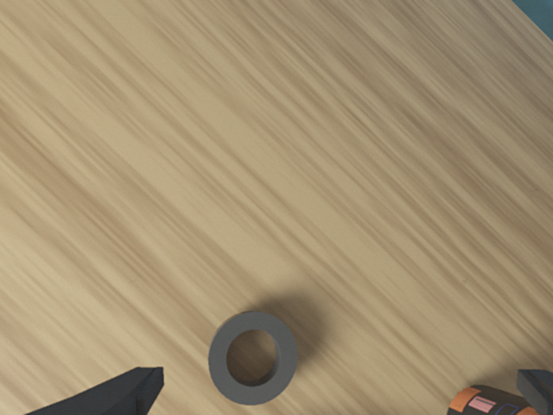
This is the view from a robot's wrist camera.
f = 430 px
Question: Are the camera and the point at [88, 216] separated by more than 20 inches?
(A) No (B) Yes
Answer: A

Question: Give the 3D distance separating the point at [130, 348] and the point at [131, 22].
(A) 3.0 inches (B) 5.1 inches (C) 8.4 inches (D) 14.1 inches
Answer: C

Question: Let me know the depth of the point at [130, 348].
(A) 10.3 inches (B) 5.2 inches
Answer: A

